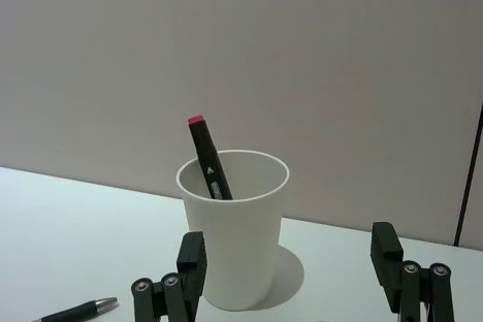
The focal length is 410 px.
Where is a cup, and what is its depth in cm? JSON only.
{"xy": [240, 228], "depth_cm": 29.0}
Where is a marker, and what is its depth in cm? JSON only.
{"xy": [208, 156], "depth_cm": 33.5}
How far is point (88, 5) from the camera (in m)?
0.438
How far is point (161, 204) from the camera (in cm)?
48.0
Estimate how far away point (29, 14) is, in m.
0.463
